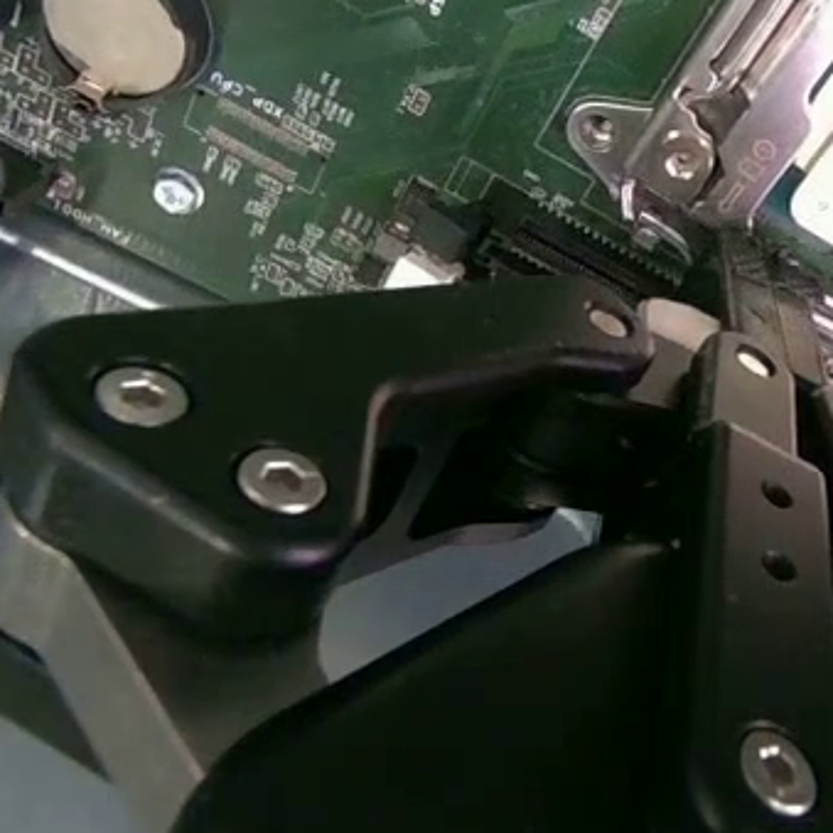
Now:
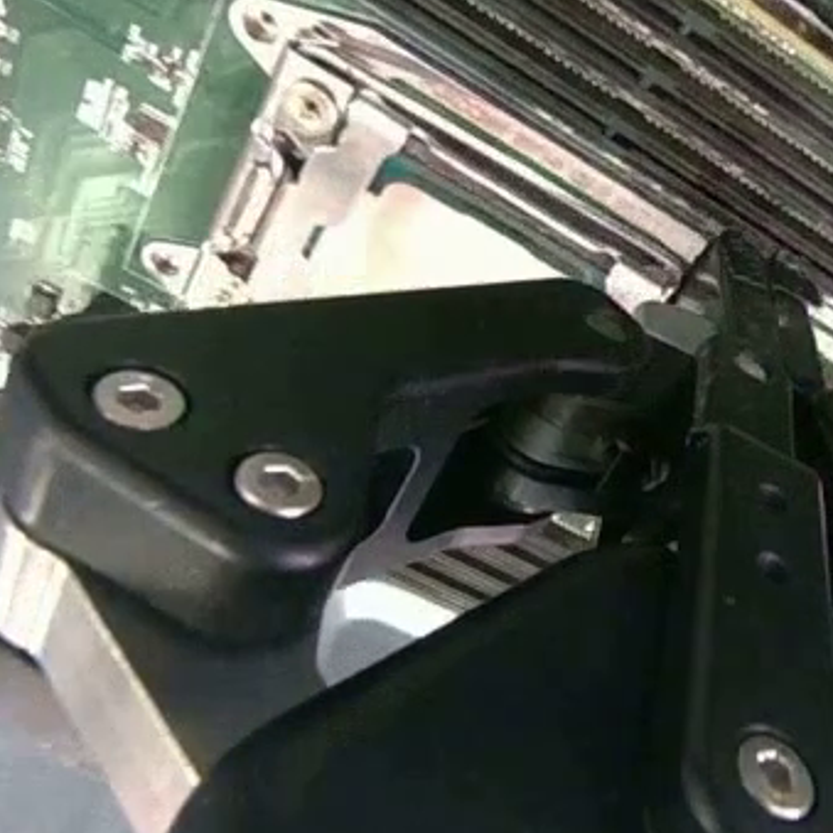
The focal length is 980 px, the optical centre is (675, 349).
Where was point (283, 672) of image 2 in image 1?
on the gripper
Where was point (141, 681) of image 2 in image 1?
on the gripper
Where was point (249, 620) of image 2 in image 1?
on the gripper
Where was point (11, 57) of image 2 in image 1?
out of view
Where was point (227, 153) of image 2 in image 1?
out of view
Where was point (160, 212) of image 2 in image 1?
[604, 62]
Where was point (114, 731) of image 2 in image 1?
on the gripper
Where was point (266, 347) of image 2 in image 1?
on the gripper
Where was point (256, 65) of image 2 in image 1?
out of view
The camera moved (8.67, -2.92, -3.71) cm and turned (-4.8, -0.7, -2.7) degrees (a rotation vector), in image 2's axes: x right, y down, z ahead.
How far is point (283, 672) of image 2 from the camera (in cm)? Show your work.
Match in image 1: it moves with the camera, so can't triangulate
Depth by eye ~ 6.9 cm
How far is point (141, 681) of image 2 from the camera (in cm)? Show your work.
Match in image 1: it moves with the camera, so can't triangulate
Depth by eye ~ 6.4 cm
